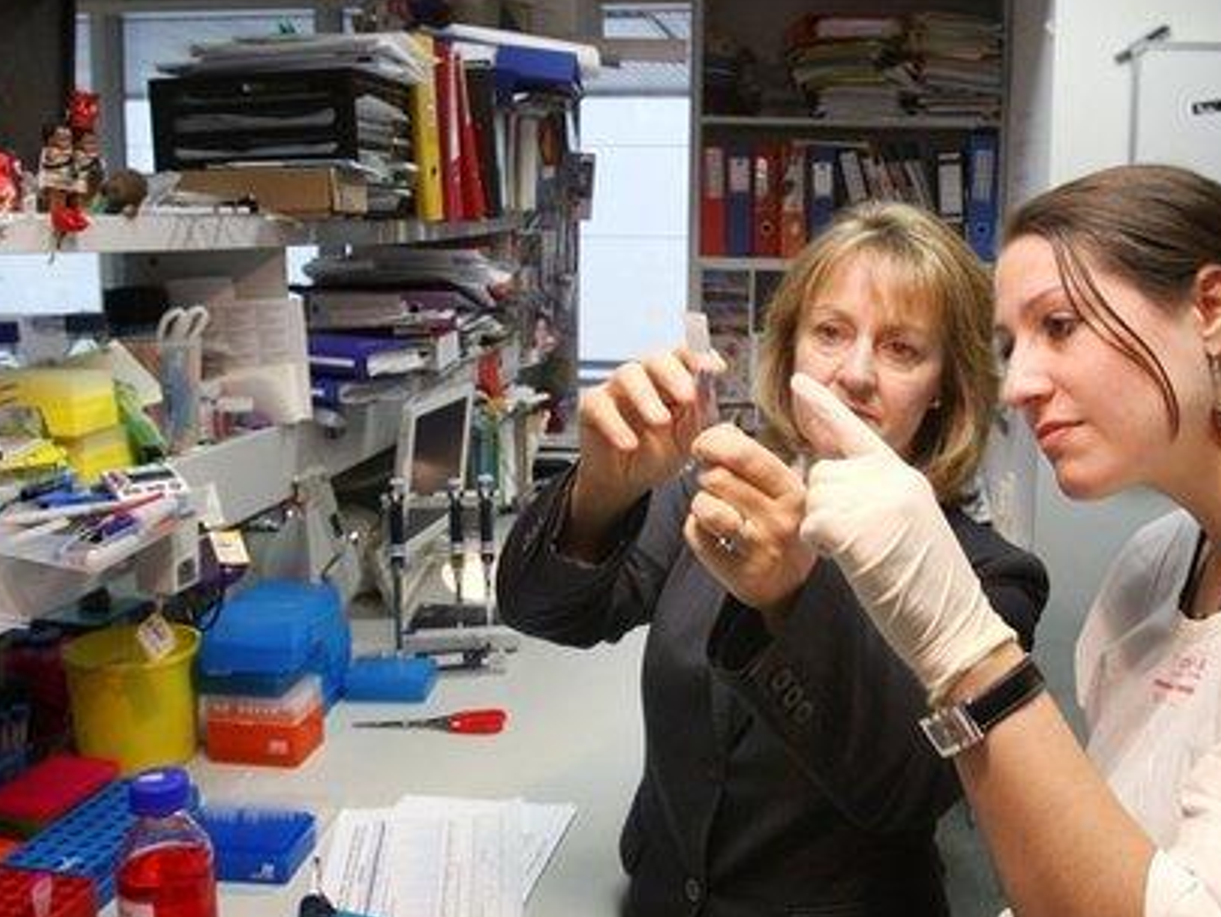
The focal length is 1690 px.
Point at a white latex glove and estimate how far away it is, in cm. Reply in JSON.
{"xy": [891, 545], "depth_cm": 103.5}
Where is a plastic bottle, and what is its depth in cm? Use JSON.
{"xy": [166, 882], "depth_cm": 125.3}
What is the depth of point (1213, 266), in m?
1.12
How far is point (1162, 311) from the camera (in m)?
1.11
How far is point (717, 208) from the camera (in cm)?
295.8
